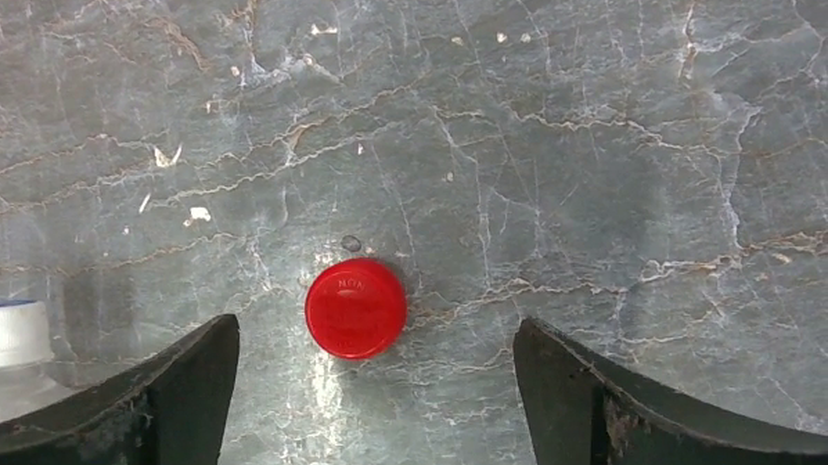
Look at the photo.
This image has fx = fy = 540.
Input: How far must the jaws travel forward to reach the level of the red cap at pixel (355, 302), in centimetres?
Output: It's 1.7 cm.
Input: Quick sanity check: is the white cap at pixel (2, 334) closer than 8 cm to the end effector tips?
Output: no
